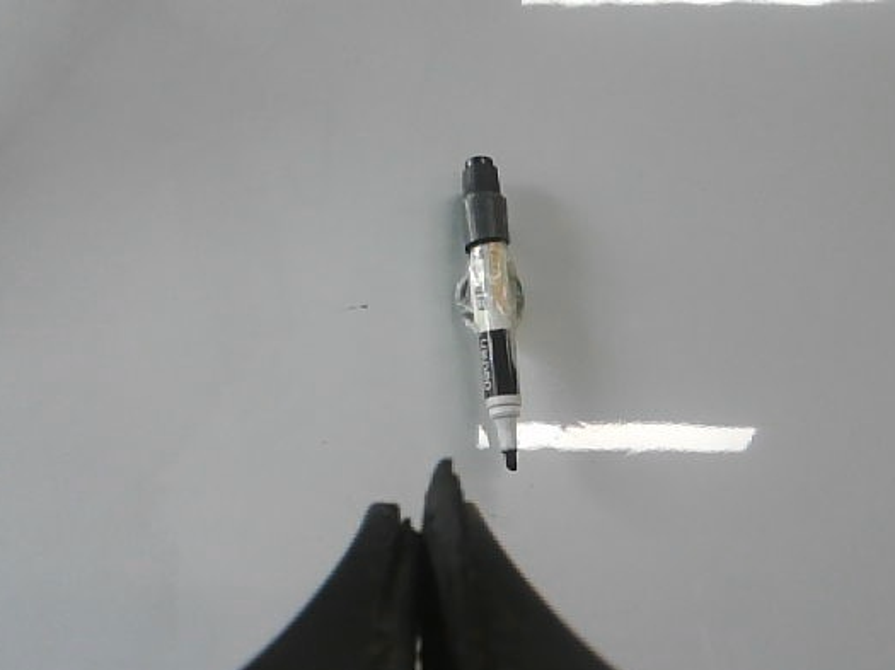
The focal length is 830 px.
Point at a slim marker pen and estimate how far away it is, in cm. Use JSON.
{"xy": [490, 307], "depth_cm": 35.0}
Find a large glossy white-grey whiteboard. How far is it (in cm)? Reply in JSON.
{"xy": [135, 341], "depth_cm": 37.2}
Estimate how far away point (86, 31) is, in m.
0.397
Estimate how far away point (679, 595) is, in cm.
35.8
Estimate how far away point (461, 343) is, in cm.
37.3
